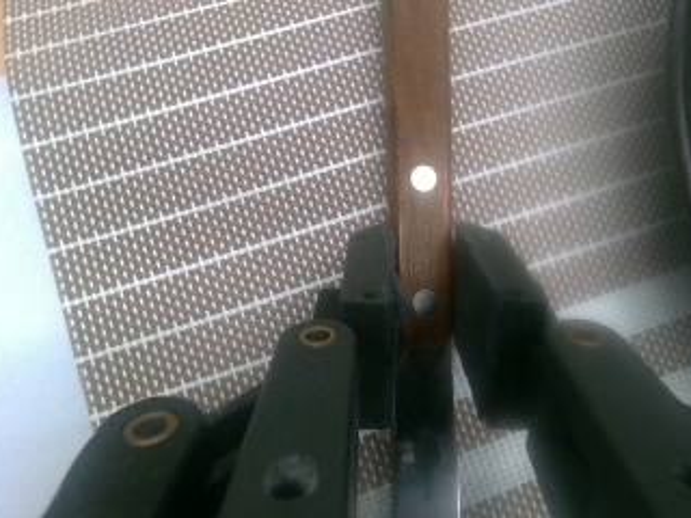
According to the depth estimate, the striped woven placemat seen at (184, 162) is 0.117 meters from the camera.
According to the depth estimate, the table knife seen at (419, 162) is 0.094 meters from the camera.
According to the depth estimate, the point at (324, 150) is 0.116 meters from the camera.
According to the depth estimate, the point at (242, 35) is 0.122 meters from the camera.
